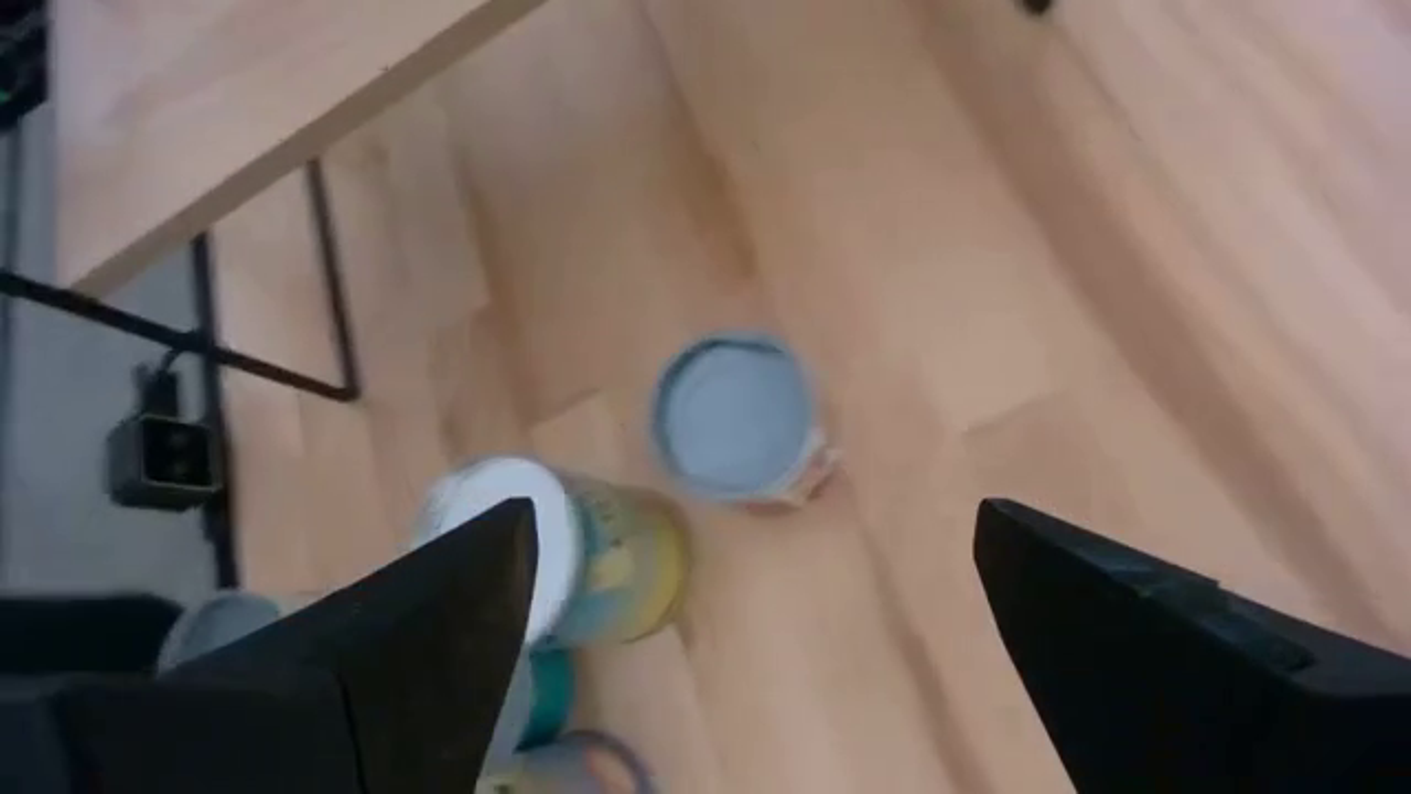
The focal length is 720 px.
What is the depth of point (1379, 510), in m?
0.232
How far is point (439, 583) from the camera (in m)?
0.076
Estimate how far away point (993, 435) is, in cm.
28.0
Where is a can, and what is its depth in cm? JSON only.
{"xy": [614, 559], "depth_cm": 24.6}
